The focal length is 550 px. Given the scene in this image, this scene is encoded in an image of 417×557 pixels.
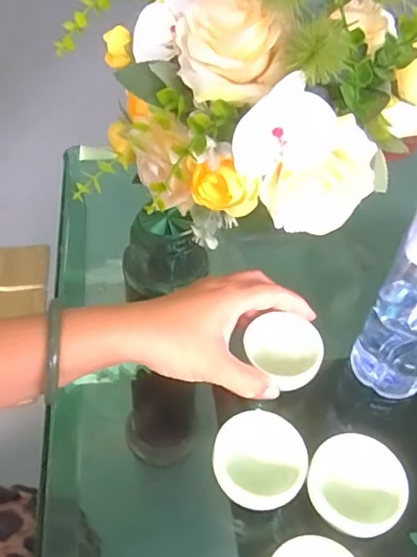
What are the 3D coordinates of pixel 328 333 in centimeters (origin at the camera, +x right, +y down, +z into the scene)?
(13.7, 6.2, 62.8)

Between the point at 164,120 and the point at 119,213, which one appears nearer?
the point at 164,120

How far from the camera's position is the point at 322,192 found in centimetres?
37.3

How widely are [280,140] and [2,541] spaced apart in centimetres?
35.1

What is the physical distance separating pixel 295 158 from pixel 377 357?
156 mm

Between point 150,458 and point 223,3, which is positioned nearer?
point 223,3

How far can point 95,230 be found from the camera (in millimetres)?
752

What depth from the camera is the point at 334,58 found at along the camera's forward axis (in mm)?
328

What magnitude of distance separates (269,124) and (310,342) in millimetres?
162

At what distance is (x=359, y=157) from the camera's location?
38.1 cm

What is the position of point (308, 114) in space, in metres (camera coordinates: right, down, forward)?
(0.064, -0.107, 0.353)

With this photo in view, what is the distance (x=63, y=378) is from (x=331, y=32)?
0.266 meters

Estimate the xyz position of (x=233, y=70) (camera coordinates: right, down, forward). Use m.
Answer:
(0.015, -0.130, 0.336)

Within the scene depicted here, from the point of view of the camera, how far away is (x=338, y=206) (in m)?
0.384

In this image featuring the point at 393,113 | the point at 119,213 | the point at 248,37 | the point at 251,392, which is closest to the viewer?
the point at 248,37

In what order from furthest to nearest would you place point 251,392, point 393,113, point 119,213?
point 119,213
point 393,113
point 251,392

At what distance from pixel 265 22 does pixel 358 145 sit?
0.103 metres

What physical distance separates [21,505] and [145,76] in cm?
34.6

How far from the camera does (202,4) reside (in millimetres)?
337

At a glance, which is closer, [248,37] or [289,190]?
[248,37]

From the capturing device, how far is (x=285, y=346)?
40.9 centimetres

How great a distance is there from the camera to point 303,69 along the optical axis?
0.330 meters

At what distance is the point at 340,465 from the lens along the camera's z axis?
0.341 metres
